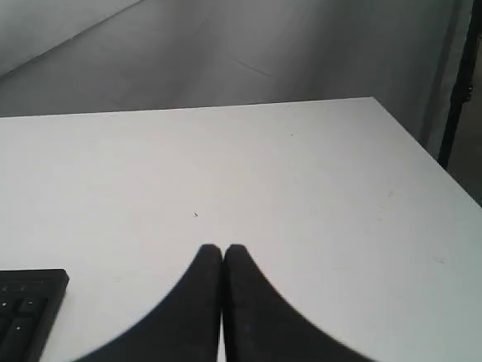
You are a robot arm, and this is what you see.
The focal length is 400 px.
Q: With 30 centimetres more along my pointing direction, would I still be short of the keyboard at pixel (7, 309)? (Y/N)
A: N.
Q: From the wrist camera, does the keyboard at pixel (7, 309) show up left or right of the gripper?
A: The answer is left.
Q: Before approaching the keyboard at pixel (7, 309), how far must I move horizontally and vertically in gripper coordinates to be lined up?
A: Move the gripper 15.0 centimetres left and 11.3 centimetres down.
